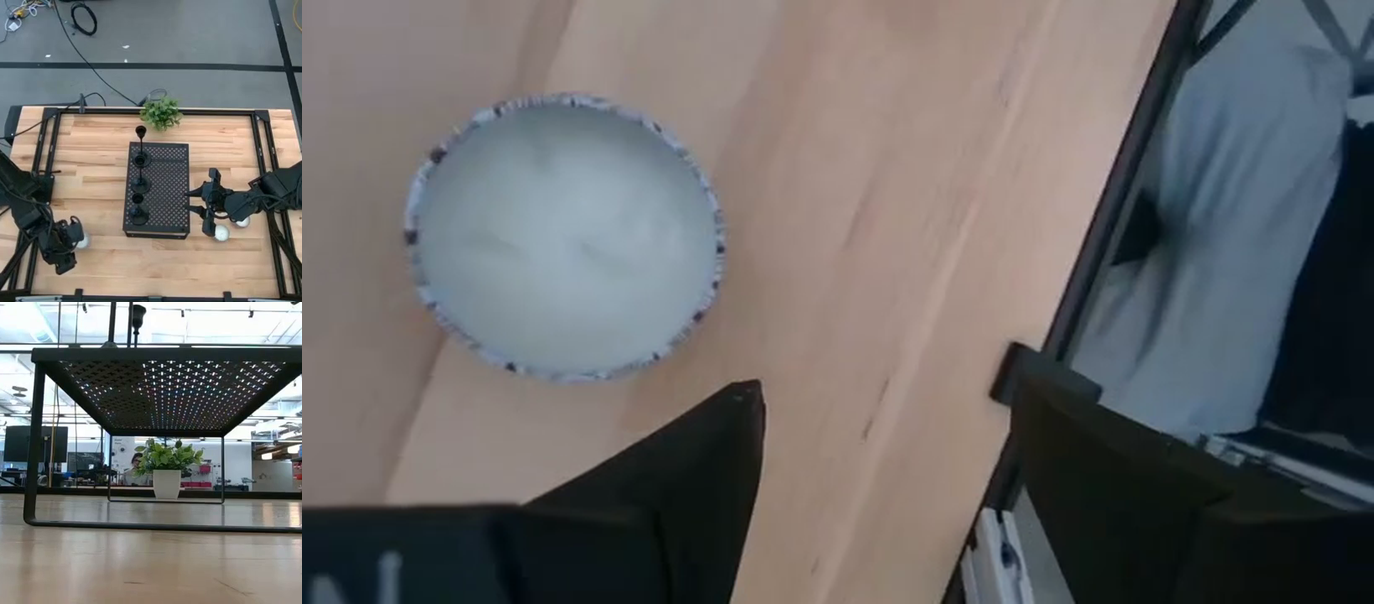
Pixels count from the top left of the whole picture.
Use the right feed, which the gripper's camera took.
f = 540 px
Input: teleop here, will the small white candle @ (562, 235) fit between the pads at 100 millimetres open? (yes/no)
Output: Yes.
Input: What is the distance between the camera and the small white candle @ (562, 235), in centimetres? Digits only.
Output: 11.7
